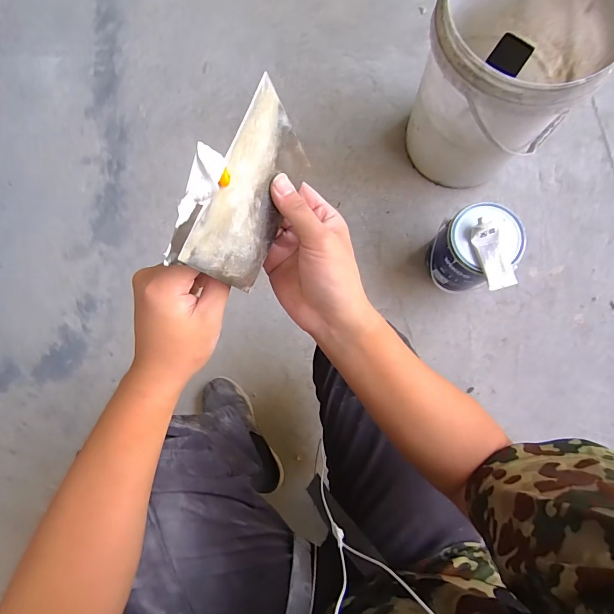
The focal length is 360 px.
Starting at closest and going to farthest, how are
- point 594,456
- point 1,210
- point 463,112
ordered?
point 594,456 < point 463,112 < point 1,210

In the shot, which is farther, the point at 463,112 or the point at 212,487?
the point at 463,112

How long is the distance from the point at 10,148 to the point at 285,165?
38.91 inches

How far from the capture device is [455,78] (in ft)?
1.945

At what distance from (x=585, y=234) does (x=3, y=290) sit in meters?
1.381

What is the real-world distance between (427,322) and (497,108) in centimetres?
43.6

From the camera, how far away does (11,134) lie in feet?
2.939

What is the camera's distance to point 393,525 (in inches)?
17.78

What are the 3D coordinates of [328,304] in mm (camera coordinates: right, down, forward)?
(17, -2, 284)

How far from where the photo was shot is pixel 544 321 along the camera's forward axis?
82.7 cm

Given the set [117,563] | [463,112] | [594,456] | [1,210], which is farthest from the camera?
[1,210]

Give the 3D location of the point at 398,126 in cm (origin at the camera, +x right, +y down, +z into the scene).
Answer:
(23.0, -45.5, 89.8)

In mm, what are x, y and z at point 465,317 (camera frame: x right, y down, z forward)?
(369, 24, 827)

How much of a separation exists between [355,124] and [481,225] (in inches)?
17.51

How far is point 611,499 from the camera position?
10.56 inches

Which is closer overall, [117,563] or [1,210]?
[117,563]

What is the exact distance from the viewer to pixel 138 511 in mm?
287

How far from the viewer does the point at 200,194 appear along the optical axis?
0.217m

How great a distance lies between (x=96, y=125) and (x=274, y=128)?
91.4 centimetres

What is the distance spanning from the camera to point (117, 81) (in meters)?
0.943

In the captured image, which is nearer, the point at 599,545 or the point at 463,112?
the point at 599,545

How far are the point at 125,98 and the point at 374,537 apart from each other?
111.9 cm

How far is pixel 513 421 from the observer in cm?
78.8
